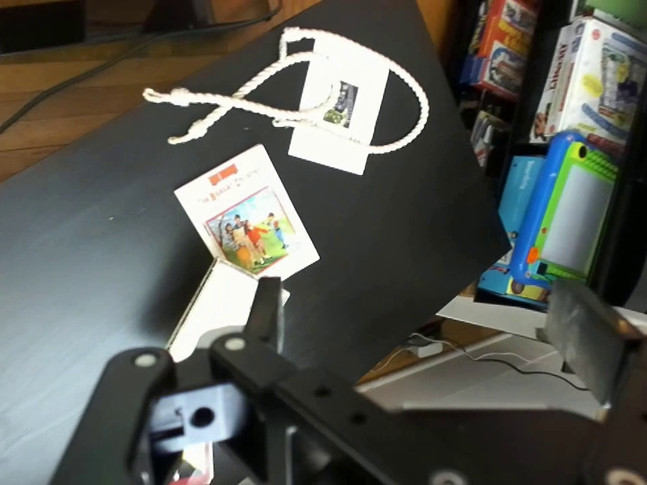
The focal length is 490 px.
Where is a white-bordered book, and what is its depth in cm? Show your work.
Location: (234, 201)
Opposite edges: (217, 167), (280, 277)
Apparent size = sqrt((280 - 217)^2 + (277 - 167)^2) = 127 px
Actual size ≈ 18.3 cm
Distance from the camera = focal length * actual size / apparent size = 490 * 18.3 / 127 = 70.6 cm
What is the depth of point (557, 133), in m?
1.029
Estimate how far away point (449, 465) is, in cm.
7.1
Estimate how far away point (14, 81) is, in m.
0.940
